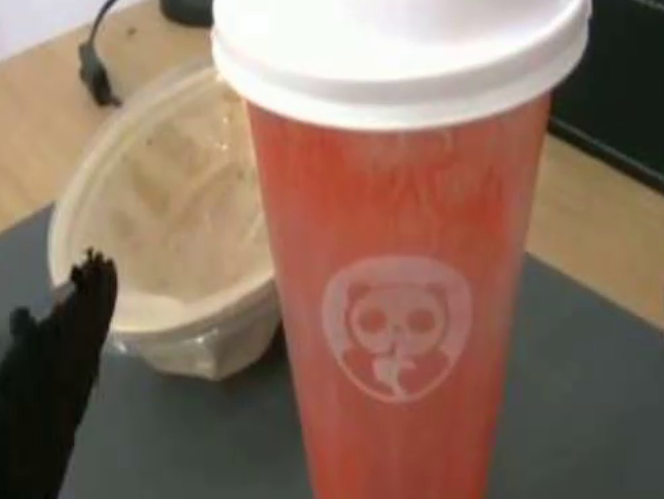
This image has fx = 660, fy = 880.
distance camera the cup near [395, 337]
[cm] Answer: Roughly 15.5 centimetres
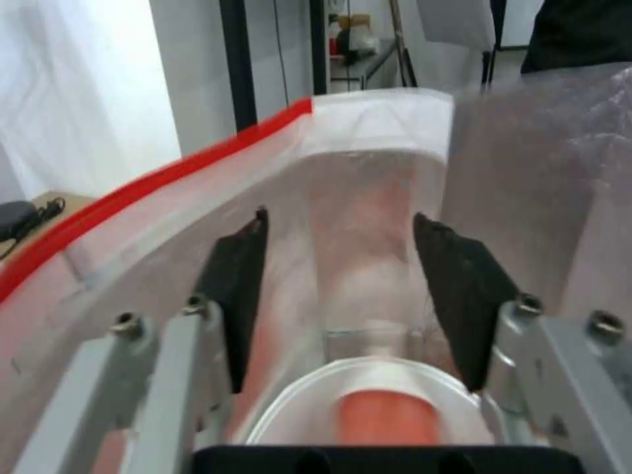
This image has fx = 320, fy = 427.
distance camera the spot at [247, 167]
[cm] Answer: Roughly 20.4 centimetres
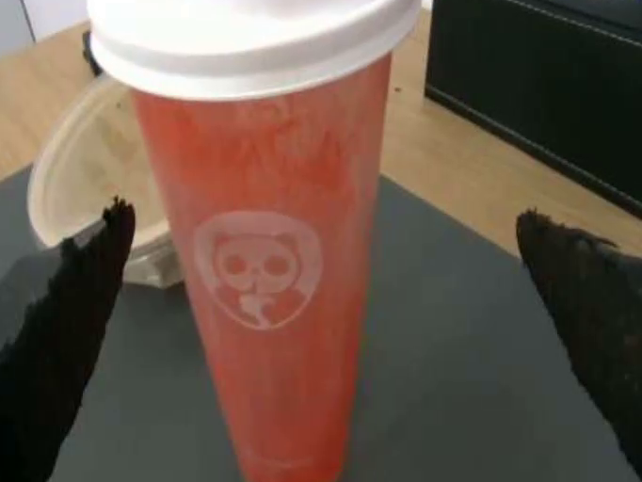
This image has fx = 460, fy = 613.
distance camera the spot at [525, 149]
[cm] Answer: Roughly 38.6 centimetres
